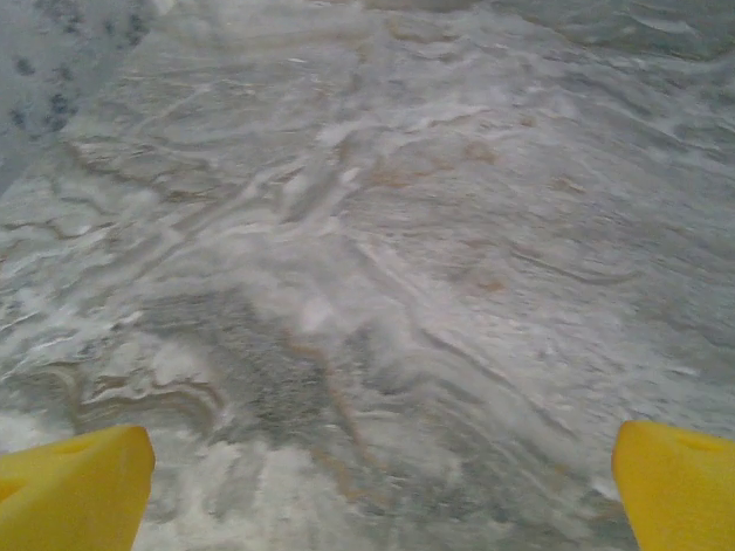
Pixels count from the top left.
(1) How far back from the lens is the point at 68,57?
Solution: 32.2 centimeters
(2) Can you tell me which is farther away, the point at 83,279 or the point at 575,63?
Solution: the point at 575,63
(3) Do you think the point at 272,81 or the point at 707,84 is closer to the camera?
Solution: the point at 707,84
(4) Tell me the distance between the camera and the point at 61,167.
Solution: 24.4 centimeters
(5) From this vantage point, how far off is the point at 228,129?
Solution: 24.8 centimeters
